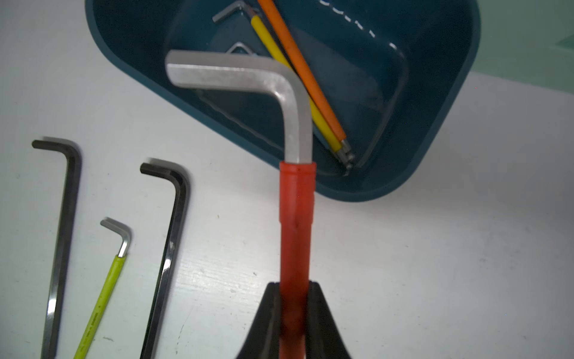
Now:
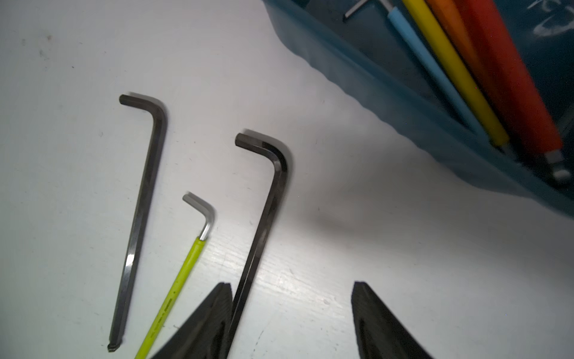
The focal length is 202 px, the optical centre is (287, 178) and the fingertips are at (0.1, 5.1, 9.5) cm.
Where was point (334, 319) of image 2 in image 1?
[240, 303]
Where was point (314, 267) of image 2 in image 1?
[220, 264]
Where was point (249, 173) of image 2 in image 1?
[157, 195]
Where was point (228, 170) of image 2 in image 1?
[140, 194]
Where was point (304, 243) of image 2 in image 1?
[209, 246]
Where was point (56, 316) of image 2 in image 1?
out of view
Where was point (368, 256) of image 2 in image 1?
[261, 248]
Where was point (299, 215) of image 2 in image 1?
[203, 224]
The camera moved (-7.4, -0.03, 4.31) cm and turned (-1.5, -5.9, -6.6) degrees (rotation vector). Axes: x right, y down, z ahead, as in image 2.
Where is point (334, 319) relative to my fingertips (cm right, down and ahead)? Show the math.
In image 1: (240, 303)
Lens distortion: small
Corrected for the turn = (240, 303) rotated by (1.5, 5.9, 6.6) degrees = (249, 288)
Parallax in x = 249 - 334 = -85 px
Pixels from centre = 249 - 287 = -38 px
Depth = (focal length × move right - pixels from centre × move ahead) / parallax = (202 × (-7.4) - (-38) × 4.31) / (-85) = (-1494.8 - (-163.78)) / (-85) = -1331.02 / (-85) = 15.7 cm
Right of the camera ≈ 3.7 cm
Down from the camera ≈ 10.3 cm
Offset = (right, down, depth) - fingertips = (3.7, 10.3, 15.7) - (0.1, 5.1, 9.5) = (3.6, 5.2, 6.2) cm
Between the fingers? no
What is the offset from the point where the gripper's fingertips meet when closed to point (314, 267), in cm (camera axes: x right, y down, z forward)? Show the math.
In image 1: (220, 264)
Lens distortion: small
Corrected for the turn = (220, 264) rotated by (1.5, 5.9, 6.6) degrees = (234, 249)
Parallax in x = 234 - 314 = -80 px
Pixels from centre = 234 - 287 = -53 px
Depth = (focal length × move right - pixels from centre × move ahead) / parallax = (202 × (-7.4) - (-53) × 4.31) / (-80) = (-1494.8 - (-228.43)) / (-80) = -1266.37 / (-80) = 15.8 cm
Right of the camera ≈ 2.1 cm
Down from the camera ≈ 6.5 cm
Offset = (right, down, depth) - fingertips = (2.1, 6.5, 15.8) - (0.1, 5.1, 9.5) = (2.0, 1.4, 6.3) cm
Between the fingers? no
